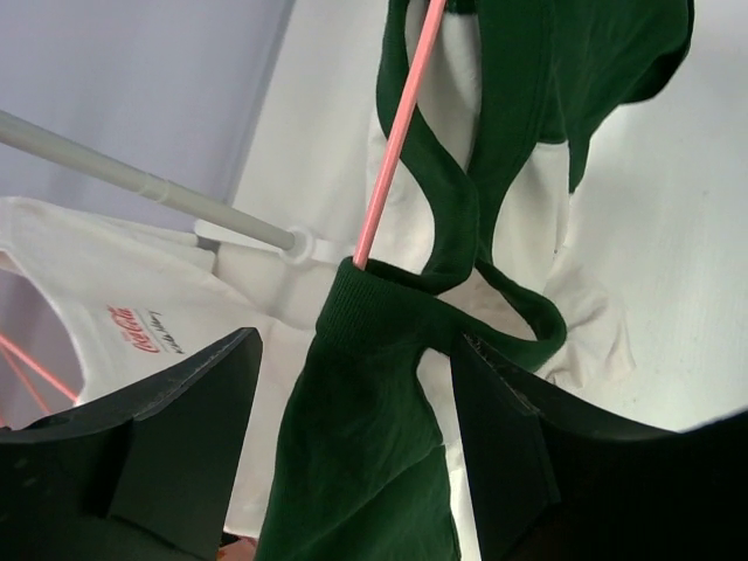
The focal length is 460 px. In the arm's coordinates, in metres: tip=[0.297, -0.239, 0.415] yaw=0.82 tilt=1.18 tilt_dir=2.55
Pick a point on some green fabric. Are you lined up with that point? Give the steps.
Green fabric: pixel (364, 468)
Spot straight below the gripper: (352, 339)
Offset right in the image ~ -0.004 m
Offset up in the image ~ -0.042 m
Image right, in the arm's axes = (cos(yaw), sin(yaw)) = (cos(0.82), sin(0.82)) = (0.682, 0.731)
Image up, in the arm's axes = (-sin(yaw), cos(yaw)) = (-0.731, 0.682)
Move = offset right * image right + offset up * image up = -0.004 * (0.682, 0.731) + (-0.042) * (-0.731, 0.682) = (0.028, -0.032) m
Goal = tip + move = (0.297, -0.239) + (0.028, -0.032) = (0.325, -0.271) m
Length of the move = sqrt(0.028**2 + (-0.032)**2) = 0.043 m
Lined up (within 0.02 m)? 0.043 >= 0.02, so no
